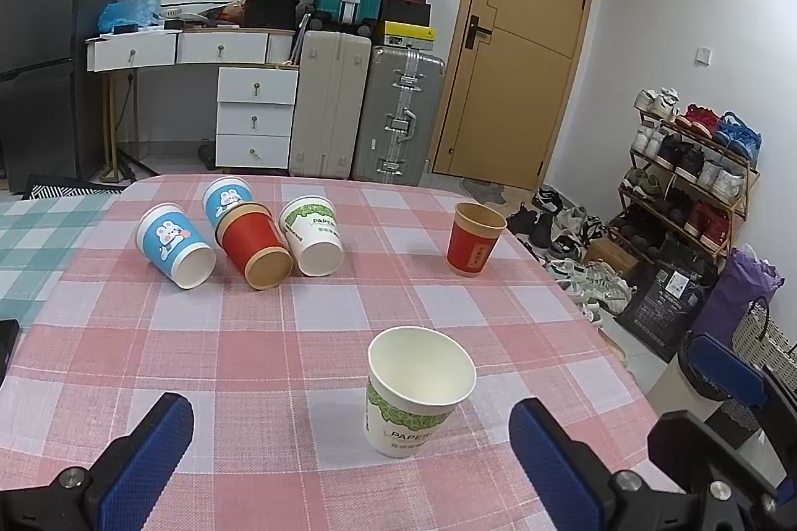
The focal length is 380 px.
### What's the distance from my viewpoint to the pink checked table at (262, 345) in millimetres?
366 mm.

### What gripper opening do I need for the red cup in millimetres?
64 mm.

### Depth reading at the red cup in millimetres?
480 mm.

